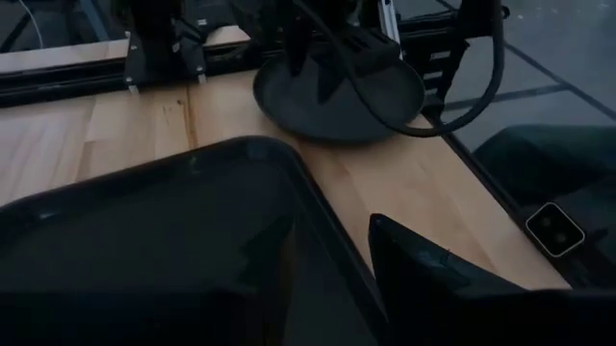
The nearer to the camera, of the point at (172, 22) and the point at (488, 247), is the point at (488, 247).
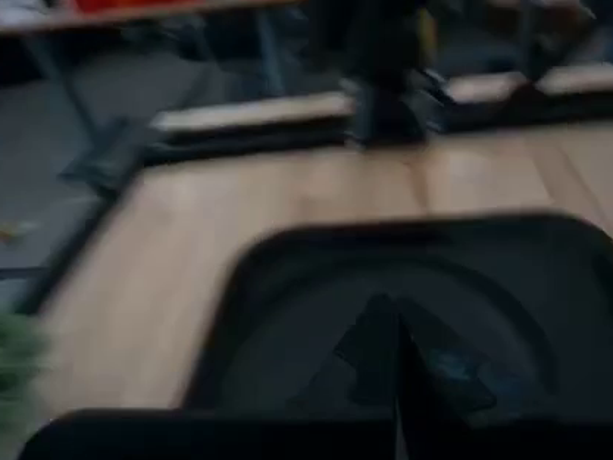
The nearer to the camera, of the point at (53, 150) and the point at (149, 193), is the point at (149, 193).
